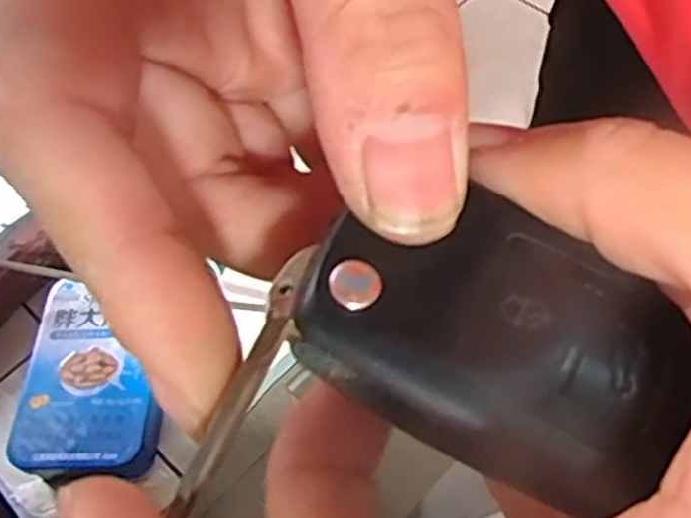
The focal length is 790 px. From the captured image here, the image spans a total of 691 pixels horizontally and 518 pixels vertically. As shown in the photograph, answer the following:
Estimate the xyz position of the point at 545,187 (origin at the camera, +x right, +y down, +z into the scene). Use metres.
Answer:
(0.025, -0.009, 0.098)

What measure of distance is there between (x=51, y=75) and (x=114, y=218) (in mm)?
18

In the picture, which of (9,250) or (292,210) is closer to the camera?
(292,210)

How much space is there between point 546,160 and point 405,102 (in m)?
0.020

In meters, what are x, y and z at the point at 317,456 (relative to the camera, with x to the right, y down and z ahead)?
(-0.004, 0.026, 0.106)

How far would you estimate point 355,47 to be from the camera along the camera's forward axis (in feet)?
0.302

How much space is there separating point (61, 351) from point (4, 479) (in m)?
0.066

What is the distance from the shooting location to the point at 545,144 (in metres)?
0.101

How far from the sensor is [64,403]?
1.235 feet

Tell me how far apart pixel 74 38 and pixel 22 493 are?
1.132 ft

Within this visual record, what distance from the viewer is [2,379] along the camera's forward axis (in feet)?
1.370

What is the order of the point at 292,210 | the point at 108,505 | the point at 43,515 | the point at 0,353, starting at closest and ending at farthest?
the point at 108,505
the point at 292,210
the point at 43,515
the point at 0,353

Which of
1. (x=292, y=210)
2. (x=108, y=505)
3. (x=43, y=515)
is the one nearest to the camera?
(x=108, y=505)

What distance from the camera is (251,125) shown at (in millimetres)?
135

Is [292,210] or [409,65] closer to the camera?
[409,65]

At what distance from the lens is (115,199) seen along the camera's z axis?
0.298 feet

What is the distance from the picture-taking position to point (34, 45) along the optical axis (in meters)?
0.093

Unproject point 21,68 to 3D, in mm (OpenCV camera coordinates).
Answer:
(-37, -22, 92)

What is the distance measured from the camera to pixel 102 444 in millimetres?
364

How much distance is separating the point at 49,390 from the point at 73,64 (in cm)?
31.8

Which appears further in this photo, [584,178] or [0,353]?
[0,353]

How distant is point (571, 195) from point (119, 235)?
5.4 cm

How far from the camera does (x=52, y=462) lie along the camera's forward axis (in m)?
0.368
